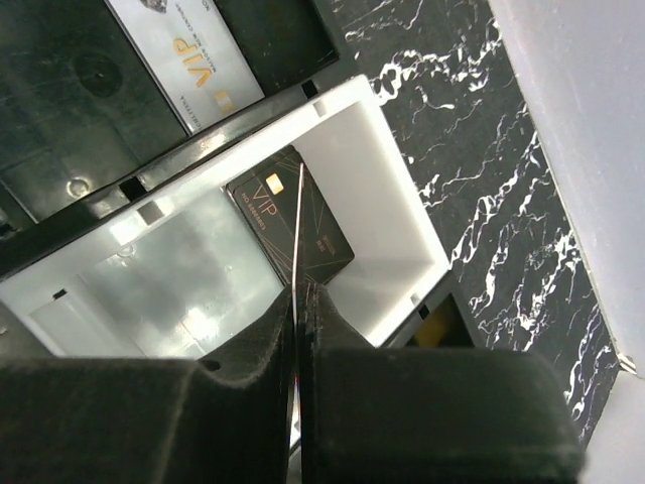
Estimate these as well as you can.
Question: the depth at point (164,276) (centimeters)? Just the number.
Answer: 21.4

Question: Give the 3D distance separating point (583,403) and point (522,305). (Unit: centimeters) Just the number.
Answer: 20.8

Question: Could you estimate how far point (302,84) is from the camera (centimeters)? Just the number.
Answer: 17.5

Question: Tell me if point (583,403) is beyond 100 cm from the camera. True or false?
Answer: False

